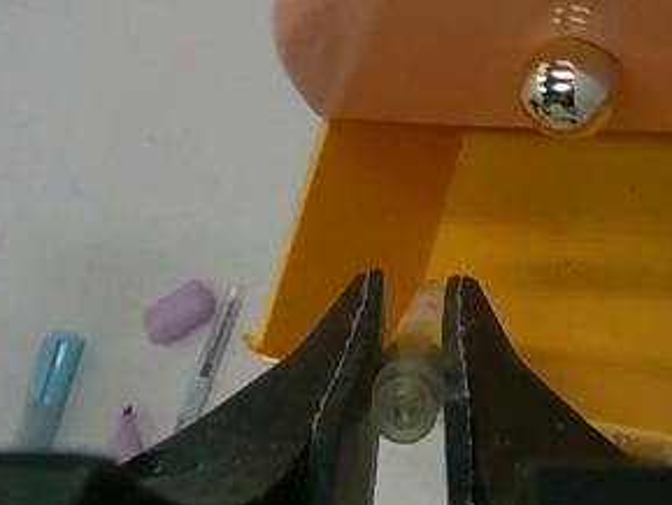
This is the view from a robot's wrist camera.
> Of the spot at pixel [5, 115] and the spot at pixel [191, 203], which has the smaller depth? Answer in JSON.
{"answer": "spot at pixel [191, 203]"}
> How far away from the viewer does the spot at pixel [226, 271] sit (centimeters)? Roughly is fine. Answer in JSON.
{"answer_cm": 55}
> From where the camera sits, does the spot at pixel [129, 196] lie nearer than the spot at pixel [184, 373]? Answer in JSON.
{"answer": false}
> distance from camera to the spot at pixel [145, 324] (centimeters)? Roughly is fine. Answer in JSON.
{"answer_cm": 55}
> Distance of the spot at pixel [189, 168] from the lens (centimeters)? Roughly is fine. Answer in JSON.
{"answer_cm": 60}
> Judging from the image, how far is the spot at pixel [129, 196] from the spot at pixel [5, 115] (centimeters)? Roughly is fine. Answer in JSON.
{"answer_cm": 19}
